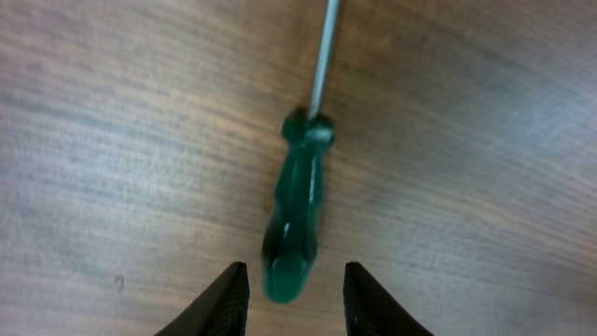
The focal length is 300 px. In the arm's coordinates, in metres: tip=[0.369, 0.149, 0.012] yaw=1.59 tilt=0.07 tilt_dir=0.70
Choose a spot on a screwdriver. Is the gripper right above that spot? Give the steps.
Screwdriver: pixel (289, 250)
Where the gripper would land: (295, 256)
Gap right in the image ≈ -0.002 m
Gap up in the image ≈ 0.003 m
Image right, in the arm's axes = (cos(yaw), sin(yaw)) = (cos(1.59), sin(1.59)) = (-0.019, 1.000)
Image up, in the arm's axes = (-sin(yaw), cos(yaw)) = (-1.000, -0.019)
Move = gap right × image right + gap up × image up = -0.002 × (-0.019, 1.000) + 0.003 × (-1.000, -0.019) = (-0.003, -0.002) m
Target = tip + move = (0.369, 0.149) + (-0.003, -0.002) = (0.366, 0.147) m
Length of the move = √((-0.003)² + (-0.002)²) = 0.004 m
Lined up (within 0.02 m)? 0.004 < 0.02, so yes
